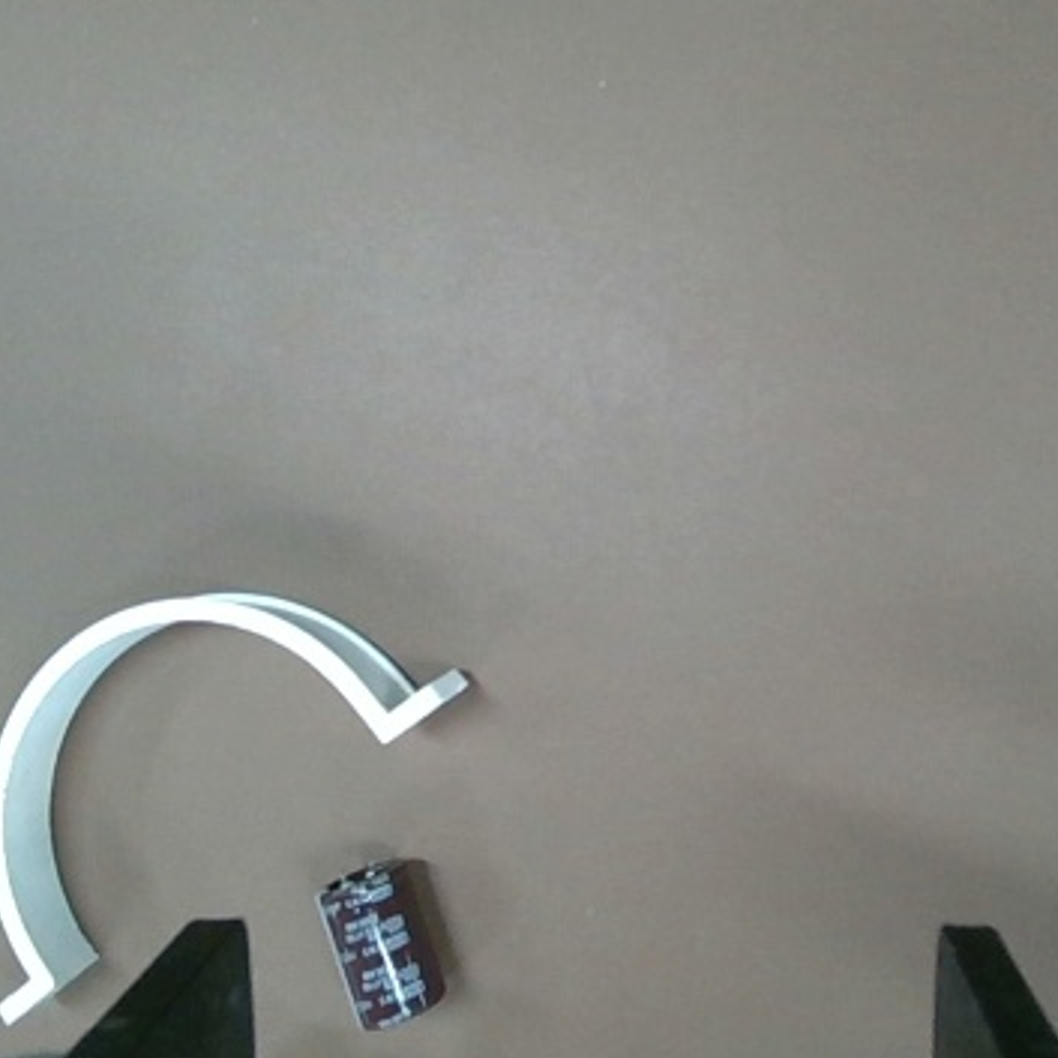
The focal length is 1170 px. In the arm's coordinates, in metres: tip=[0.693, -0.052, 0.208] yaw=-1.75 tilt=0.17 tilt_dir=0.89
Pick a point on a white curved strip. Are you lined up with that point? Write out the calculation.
White curved strip: at (22, 783)
Where the gripper would land: (735, 737)
Offset right in the picture ≈ -0.246 m
Offset up in the picture ≈ -0.016 m
Picture right, in the arm's axes = (cos(yaw), sin(yaw)) = (cos(-1.75), sin(-1.75)) = (-0.178, -0.984)
Picture up, in the arm's axes = (-sin(yaw), cos(yaw)) = (0.984, -0.178)
Move = offset right × picture right + offset up × picture up = -0.246 × (-0.178, -0.984) + (-0.016) × (0.984, -0.178) = (0.028, 0.245) m
Goal = tip + move = (0.693, -0.052) + (0.028, 0.245) = (0.721, 0.193) m
Length of the move = √(0.028² + 0.245²) = 0.247 m
Lined up (within 0.02 m)? 0.247 ≥ 0.02, so no
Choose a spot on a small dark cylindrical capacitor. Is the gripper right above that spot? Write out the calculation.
Small dark cylindrical capacitor: at (379, 945)
Where the gripper would land: (735, 737)
Offset right in the picture ≈ -0.112 m
Offset up in the picture ≈ -0.064 m
Picture right, in the arm's axes = (cos(yaw), sin(yaw)) = (cos(-1.75), sin(-1.75)) = (-0.178, -0.984)
Picture up, in the arm's axes = (-sin(yaw), cos(yaw)) = (0.984, -0.178)
Move = offset right × picture right + offset up × picture up = -0.112 × (-0.178, -0.984) + (-0.064) × (0.984, -0.178) = (-0.043, 0.122) m
Goal = tip + move = (0.693, -0.052) + (-0.043, 0.122) = (0.650, 0.070) m
Length of the move = √((-0.043)² + 0.122²) = 0.129 m
Lined up (within 0.02 m)? 0.129 ≥ 0.02, so no
